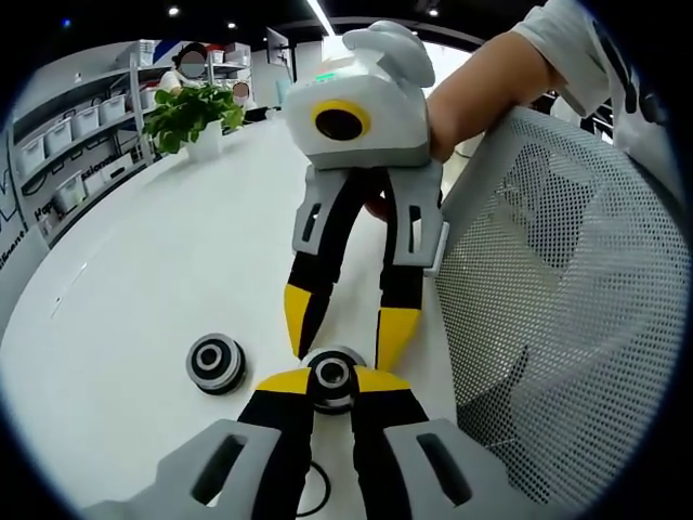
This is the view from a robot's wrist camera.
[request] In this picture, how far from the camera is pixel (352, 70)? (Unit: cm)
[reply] 7.2 cm
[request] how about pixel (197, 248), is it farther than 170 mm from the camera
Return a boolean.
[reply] true
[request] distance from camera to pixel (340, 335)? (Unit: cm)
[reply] 16.3 cm
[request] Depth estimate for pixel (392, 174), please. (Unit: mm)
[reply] 129 mm
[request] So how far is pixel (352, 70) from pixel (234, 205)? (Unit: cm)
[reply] 30.8 cm
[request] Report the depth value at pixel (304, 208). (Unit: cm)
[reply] 14.9 cm
